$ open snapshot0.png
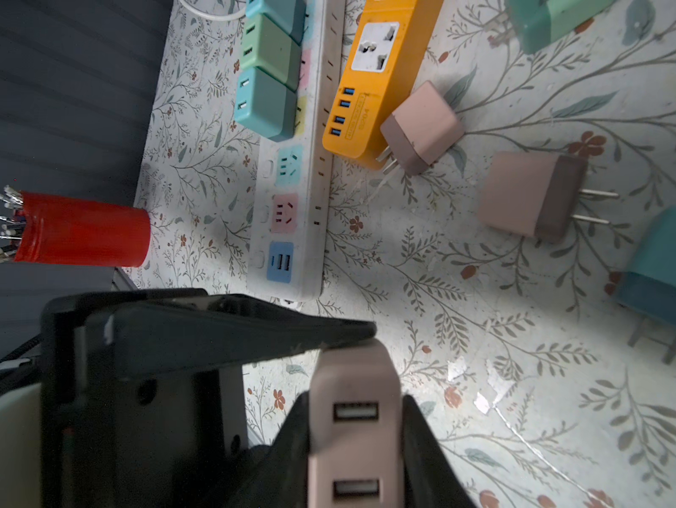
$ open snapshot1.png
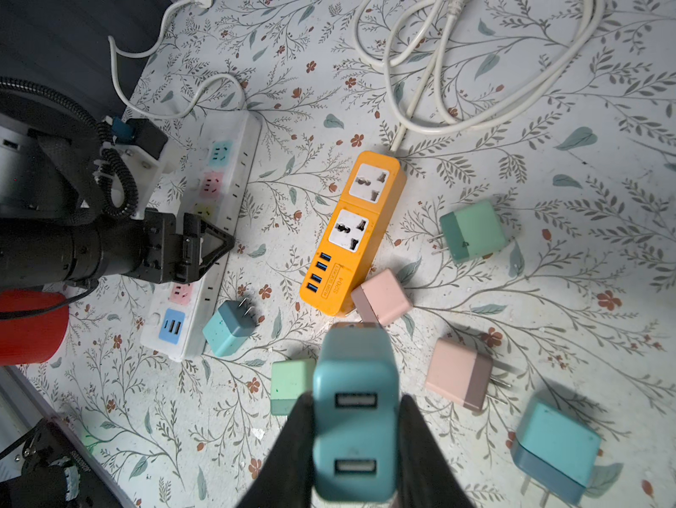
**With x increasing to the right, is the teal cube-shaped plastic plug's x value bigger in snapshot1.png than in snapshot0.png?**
yes

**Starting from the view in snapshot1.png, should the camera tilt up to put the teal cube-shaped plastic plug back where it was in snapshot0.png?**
no

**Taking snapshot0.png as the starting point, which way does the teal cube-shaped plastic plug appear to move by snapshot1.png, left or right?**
right

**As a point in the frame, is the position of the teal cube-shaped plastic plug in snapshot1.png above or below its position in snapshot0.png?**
below

